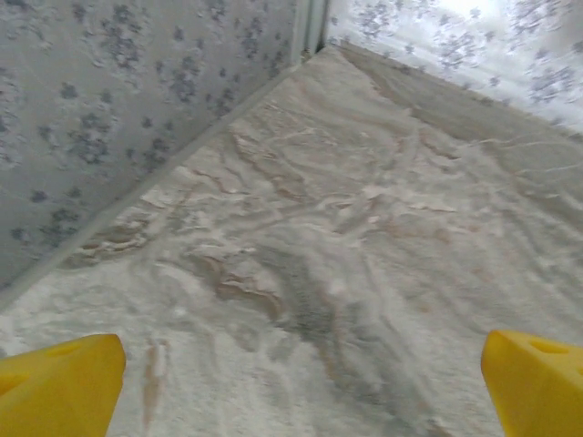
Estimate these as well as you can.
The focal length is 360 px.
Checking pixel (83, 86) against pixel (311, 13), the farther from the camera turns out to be pixel (311, 13).
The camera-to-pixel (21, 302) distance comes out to twenty-four centimetres.
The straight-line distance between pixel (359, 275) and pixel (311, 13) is thirty-nine centimetres.
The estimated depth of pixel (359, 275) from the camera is twenty-eight centimetres.
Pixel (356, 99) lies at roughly forty-two centimetres from the camera.
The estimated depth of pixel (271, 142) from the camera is thirty-six centimetres.
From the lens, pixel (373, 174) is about thirty-five centimetres away.
